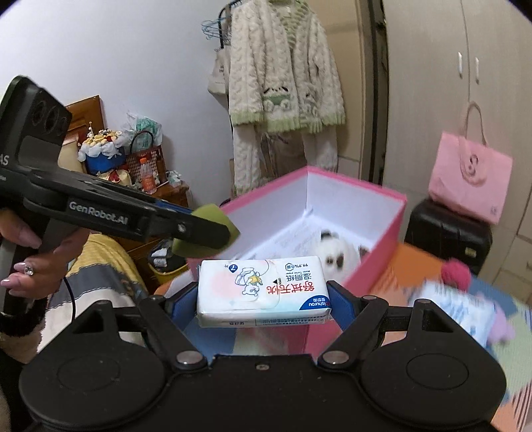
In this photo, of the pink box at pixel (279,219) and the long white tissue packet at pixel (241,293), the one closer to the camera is the long white tissue packet.
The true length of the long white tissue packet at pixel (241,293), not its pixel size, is 0.068 m.
